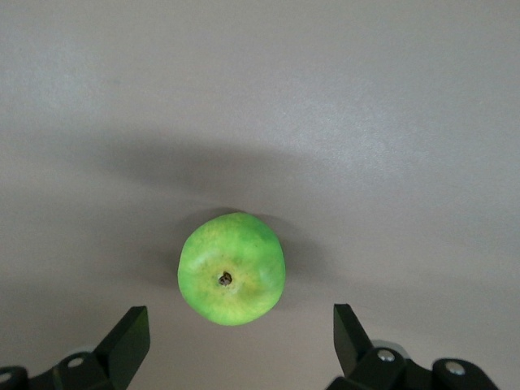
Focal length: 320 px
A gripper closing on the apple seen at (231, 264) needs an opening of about 7.1 cm.
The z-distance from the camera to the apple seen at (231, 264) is 19.7 cm.
